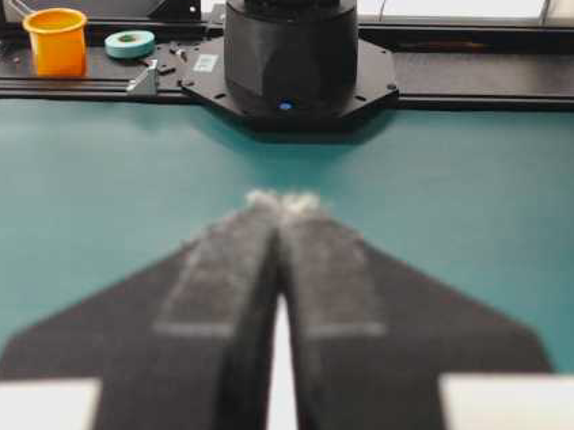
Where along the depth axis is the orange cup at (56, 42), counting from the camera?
approximately 86.7 centimeters
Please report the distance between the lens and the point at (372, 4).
approximately 110.7 centimeters
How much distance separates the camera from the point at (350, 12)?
approximately 78.0 centimeters
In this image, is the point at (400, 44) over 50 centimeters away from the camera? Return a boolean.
true
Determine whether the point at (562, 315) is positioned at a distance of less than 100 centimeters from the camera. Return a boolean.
true
